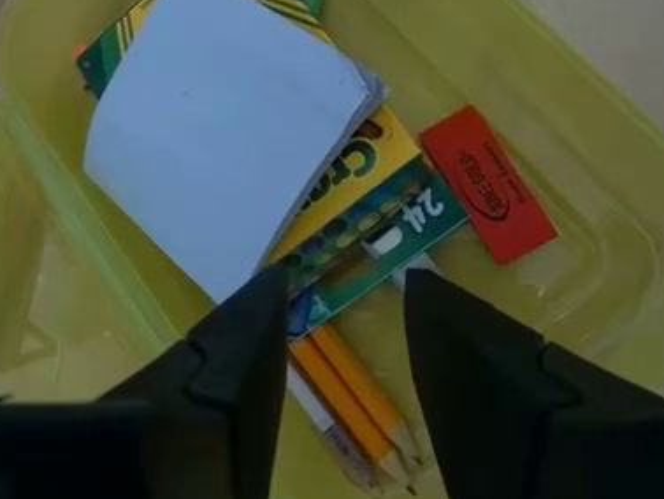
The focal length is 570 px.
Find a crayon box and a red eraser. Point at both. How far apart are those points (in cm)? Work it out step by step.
Crayon box: at (359, 211), depth ~ 16.7 cm
Red eraser: at (489, 183), depth ~ 17.9 cm
Offset across the image ~ 4.3 cm
Depth offset = 17.9 - 16.7 = 1.2 cm
Straight-line distance = sqrt(offset across the image**2 + depth offset**2) = sqrt(4.3**2 + 1.2**2) = 4.5 cm
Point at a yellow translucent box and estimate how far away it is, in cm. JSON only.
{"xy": [649, 176], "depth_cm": 18.8}
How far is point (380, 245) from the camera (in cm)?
17.9
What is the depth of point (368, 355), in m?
0.197
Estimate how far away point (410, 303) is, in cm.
9.8
